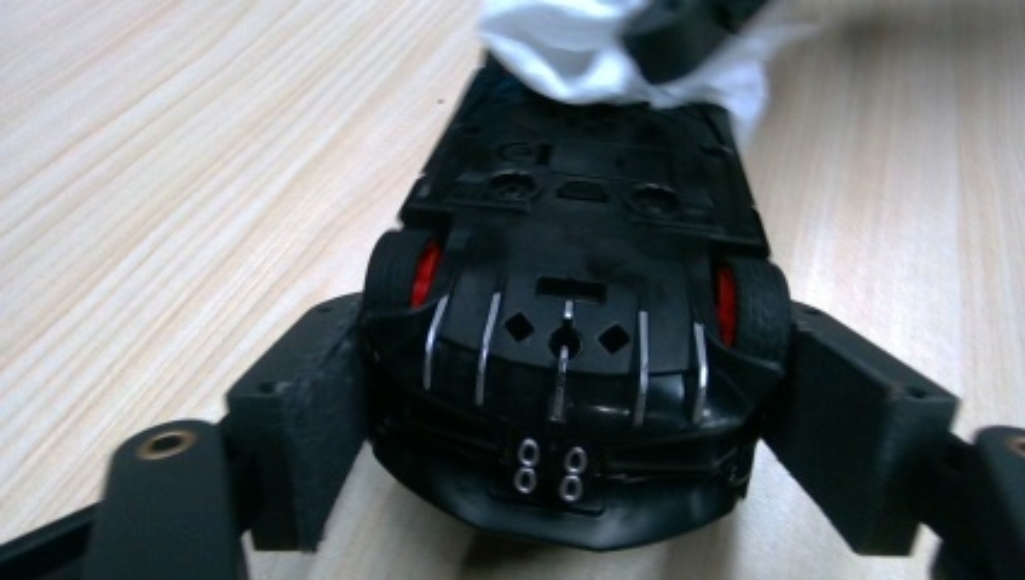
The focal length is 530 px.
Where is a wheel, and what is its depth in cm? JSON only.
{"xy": [753, 296], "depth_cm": 7.4}
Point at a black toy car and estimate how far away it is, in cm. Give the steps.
Position in the image: (574, 320)
Opposite edges: (367, 270), (784, 355)
Size in the image = sqrt((784 - 367)^2 + (355 - 270)^2) = 426 px
Physical size ≈ 6.1 cm
Depth = focal length * physical size / size in the image = 530 * 6.1 / 426 = 7.6 cm
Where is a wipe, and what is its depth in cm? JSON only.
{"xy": [552, 39], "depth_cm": 10.9}
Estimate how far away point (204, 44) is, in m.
0.204
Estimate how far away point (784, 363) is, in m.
0.073
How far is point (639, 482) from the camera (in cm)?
7.2
